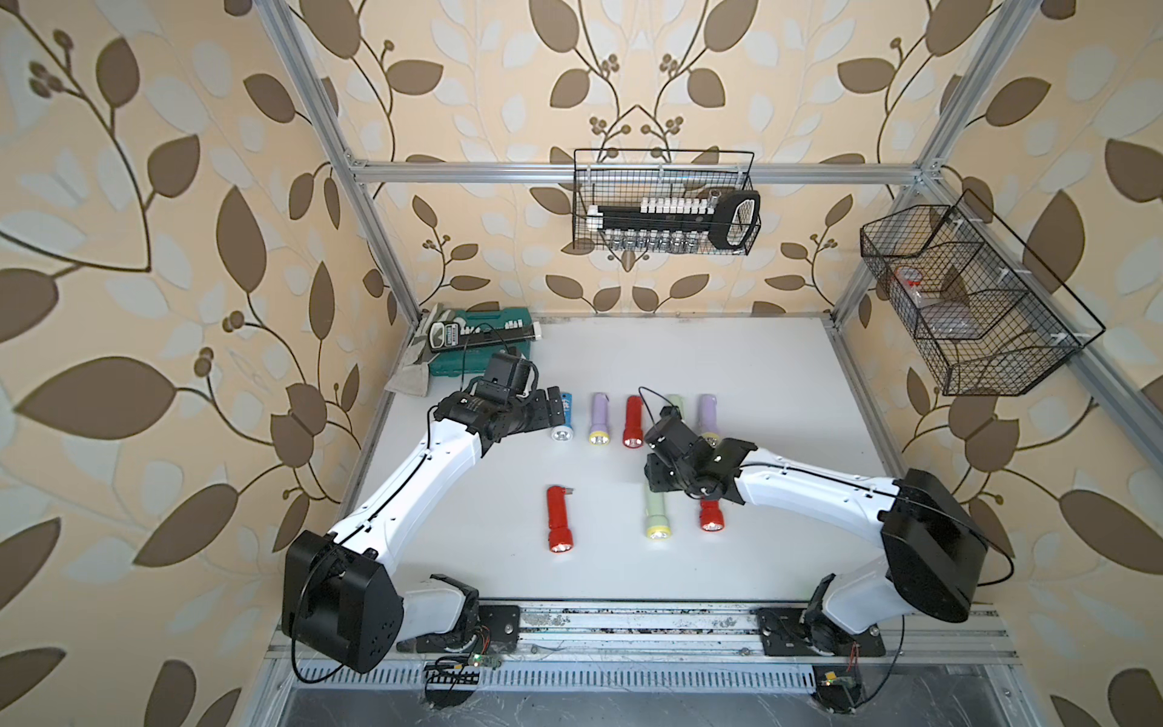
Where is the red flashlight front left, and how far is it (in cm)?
(561, 538), 83.6 cm
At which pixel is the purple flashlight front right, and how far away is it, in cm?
(707, 404), 102.1 cm
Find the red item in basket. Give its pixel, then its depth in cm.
(911, 278), 81.6 cm
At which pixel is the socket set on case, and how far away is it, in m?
(440, 336), 1.096 m
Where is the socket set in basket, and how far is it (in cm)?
(730, 219), 84.9 cm
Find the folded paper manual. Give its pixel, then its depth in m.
(412, 378), 1.093 m
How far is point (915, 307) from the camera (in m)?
0.723
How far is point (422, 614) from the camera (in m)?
0.555
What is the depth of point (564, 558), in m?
0.836
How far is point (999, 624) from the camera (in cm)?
76.9
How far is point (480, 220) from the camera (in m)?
1.040
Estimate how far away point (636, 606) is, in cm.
78.2
